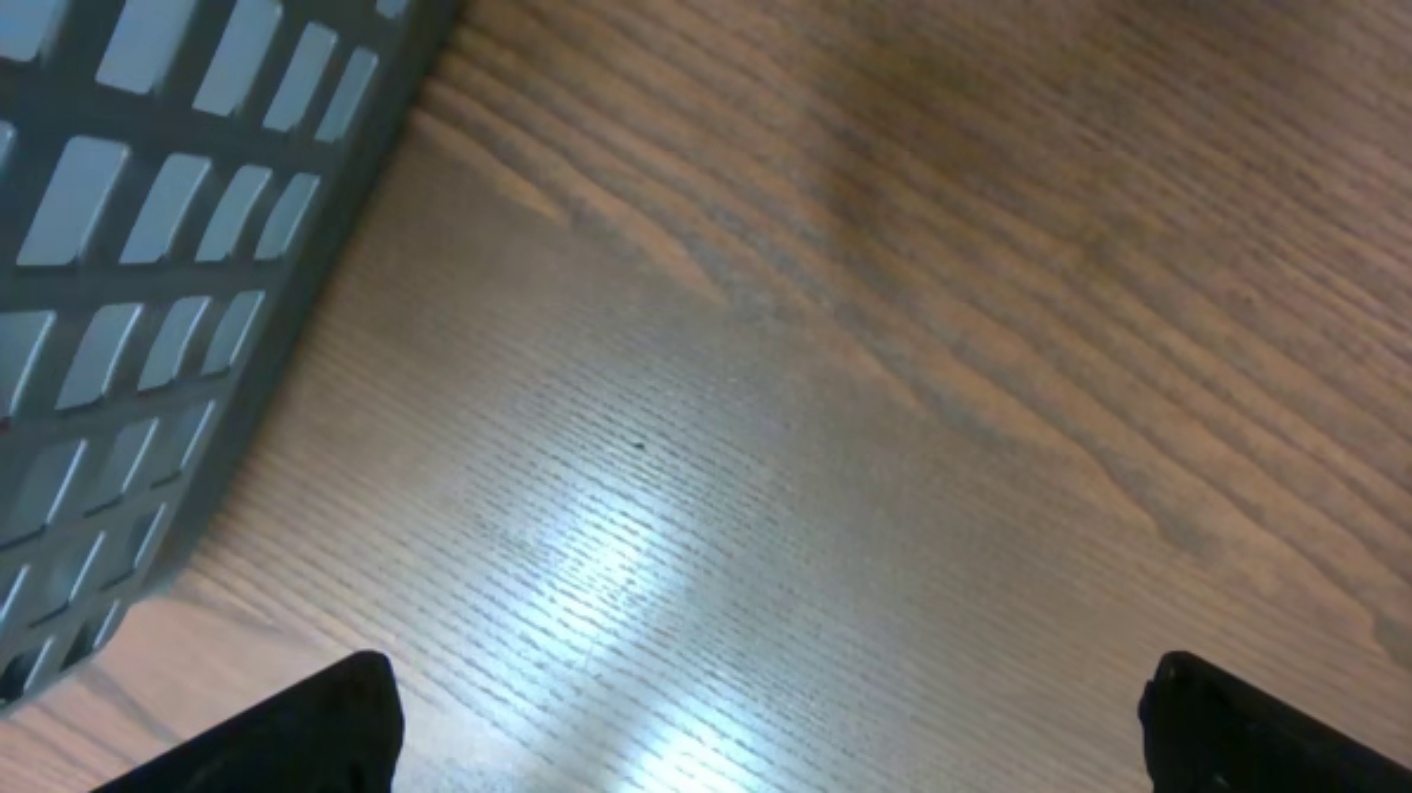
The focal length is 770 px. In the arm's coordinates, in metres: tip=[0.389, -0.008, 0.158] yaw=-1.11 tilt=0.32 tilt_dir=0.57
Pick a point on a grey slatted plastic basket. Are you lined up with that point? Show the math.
Grey slatted plastic basket: at (202, 114)
Going straight down, the gripper lands at: (779, 460)
Error right in the image ≈ -0.116 m
Error up in the image ≈ 0.088 m
Image right, in the arm's axes = (cos(yaw), sin(yaw)) = (cos(-1.11), sin(-1.11)) = (0.445, -0.896)
Image up, in the arm's axes = (-sin(yaw), cos(yaw)) = (0.896, 0.445)
Move = error right * image right + error up * image up = -0.116 * (0.445, -0.896) + 0.088 * (0.896, 0.445) = (0.027, 0.143) m
New position = tip + move = (0.389, -0.008) + (0.027, 0.143) = (0.416, 0.135) m
Length of the move = sqrt(0.027^2 + 0.143^2) = 0.146 m
Lined up (within 0.02 m)? 0.146 >= 0.02, so no
